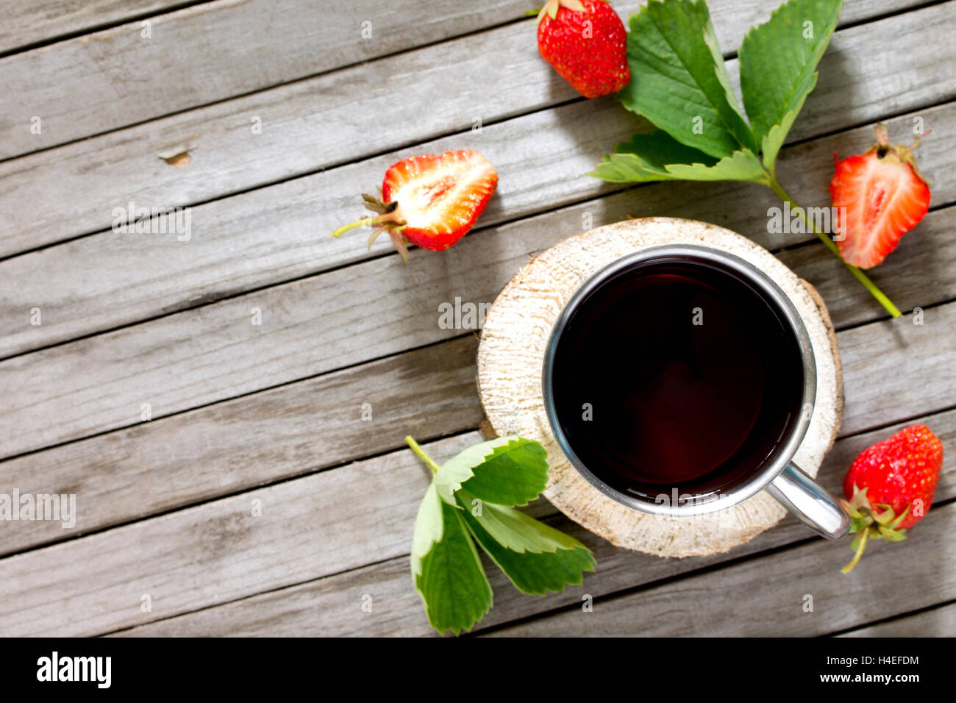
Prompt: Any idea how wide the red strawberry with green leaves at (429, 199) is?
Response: About 3.4 centimeters across.

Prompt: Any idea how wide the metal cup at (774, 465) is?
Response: About 7.0 centimeters across.

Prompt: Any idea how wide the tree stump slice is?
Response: About 12.8 centimeters across.

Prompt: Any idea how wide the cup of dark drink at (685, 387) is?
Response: About 7.9 centimeters across.

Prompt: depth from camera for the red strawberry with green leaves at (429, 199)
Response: That's 33.2 centimeters.

